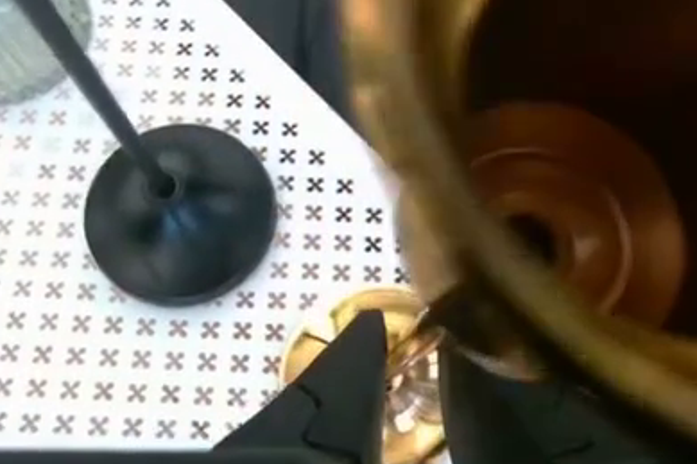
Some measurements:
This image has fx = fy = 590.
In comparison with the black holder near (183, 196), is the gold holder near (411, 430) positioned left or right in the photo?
right
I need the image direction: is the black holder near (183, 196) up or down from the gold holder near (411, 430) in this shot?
up
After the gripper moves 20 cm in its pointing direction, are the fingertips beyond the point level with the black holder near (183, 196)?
yes
